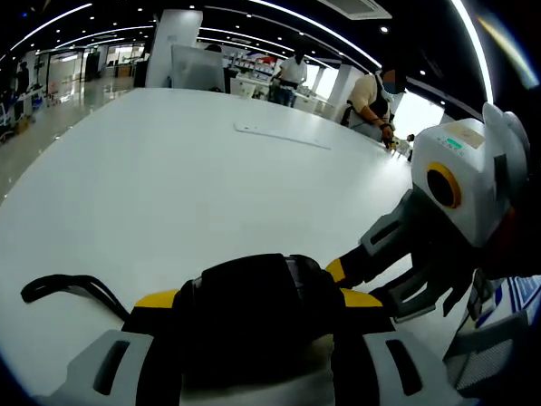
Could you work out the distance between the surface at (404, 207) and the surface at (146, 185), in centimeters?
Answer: About 27.6 cm, straight-line.
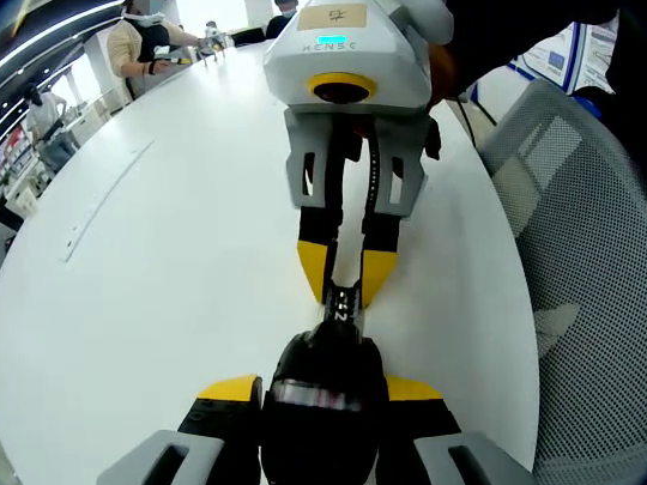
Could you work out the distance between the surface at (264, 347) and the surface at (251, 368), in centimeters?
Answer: About 1.8 cm, straight-line.
